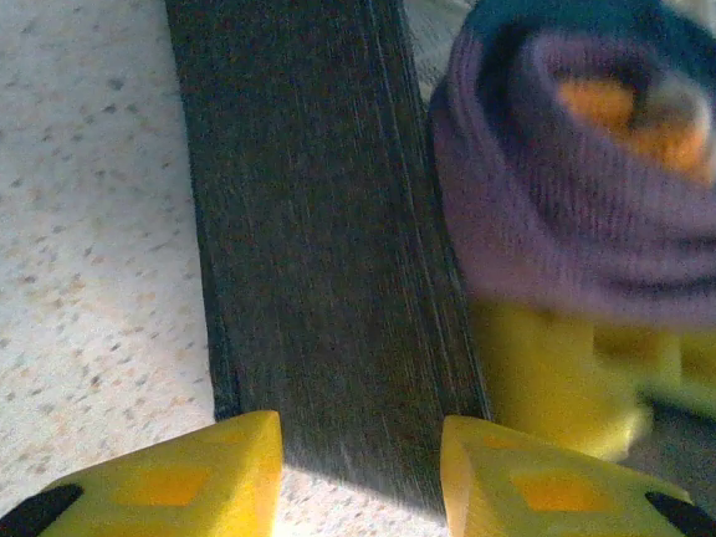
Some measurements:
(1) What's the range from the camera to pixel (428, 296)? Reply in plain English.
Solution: The camera is 9.3 centimetres from pixel (428, 296).
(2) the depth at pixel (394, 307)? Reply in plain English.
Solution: Looks like 10.0 centimetres.
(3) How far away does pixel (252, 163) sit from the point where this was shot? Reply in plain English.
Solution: 13.2 centimetres from the camera.
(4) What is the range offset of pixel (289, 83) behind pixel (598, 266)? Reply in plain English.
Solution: Pixel (289, 83) is farther by 4.4 centimetres.
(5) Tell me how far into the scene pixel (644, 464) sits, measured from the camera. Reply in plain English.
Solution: I'd estimate 7.5 centimetres.
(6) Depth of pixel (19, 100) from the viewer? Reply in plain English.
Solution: It's roughly 13.4 centimetres from the lens.
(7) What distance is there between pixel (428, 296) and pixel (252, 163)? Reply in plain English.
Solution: approx 6.7 centimetres
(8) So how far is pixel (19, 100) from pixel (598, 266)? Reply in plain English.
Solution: Close to 15.3 centimetres.
